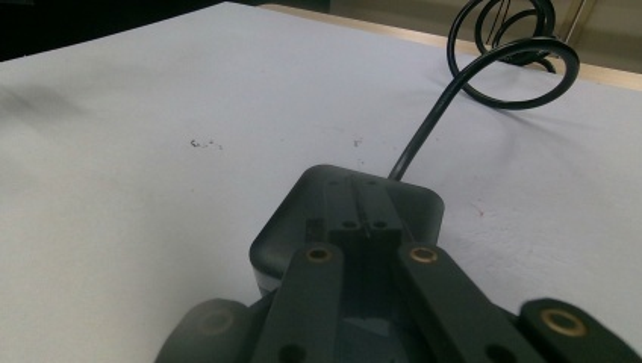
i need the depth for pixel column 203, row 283 That's 6.7 in.
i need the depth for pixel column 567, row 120 That's 10.5 in.
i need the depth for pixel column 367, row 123 That's 10.9 in.
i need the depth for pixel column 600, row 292 That's 6.1 in.
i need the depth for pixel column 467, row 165 That's 9.0 in.
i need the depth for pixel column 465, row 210 That's 7.8 in.
